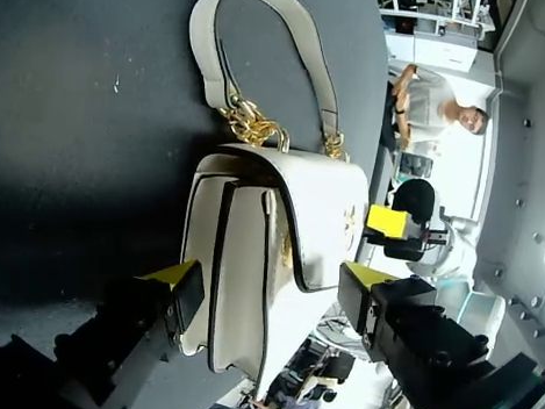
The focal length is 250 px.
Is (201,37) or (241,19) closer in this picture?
(201,37)

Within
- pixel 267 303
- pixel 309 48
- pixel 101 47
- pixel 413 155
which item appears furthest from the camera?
pixel 413 155

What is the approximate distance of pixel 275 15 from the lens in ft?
0.414

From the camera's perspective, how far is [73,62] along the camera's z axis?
0.162 feet

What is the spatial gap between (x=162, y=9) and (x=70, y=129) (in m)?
0.059

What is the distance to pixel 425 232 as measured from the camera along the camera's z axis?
0.819 ft

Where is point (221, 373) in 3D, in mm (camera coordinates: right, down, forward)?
(-50, 171, 200)

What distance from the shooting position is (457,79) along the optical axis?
123.19 inches

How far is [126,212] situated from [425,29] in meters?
4.385

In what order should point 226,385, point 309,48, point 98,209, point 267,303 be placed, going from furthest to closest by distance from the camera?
point 226,385 > point 309,48 > point 267,303 > point 98,209

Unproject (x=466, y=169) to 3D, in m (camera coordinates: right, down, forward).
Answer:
(3.625, -0.548, 3.509)

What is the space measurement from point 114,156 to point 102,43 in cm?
4.2

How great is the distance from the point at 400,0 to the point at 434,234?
382.6cm

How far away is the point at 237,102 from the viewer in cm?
10.6

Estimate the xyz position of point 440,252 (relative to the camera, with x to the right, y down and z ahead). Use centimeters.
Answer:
(25.1, 7.9, 30.1)

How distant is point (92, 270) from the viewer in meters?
0.077

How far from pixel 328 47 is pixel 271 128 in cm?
15.1

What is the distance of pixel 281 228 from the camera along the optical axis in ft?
0.327

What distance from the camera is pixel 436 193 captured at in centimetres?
28.5

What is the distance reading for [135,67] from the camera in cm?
7.0

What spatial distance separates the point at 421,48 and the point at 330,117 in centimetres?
438.6

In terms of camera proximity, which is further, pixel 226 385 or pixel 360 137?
pixel 360 137

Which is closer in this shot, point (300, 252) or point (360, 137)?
point (300, 252)
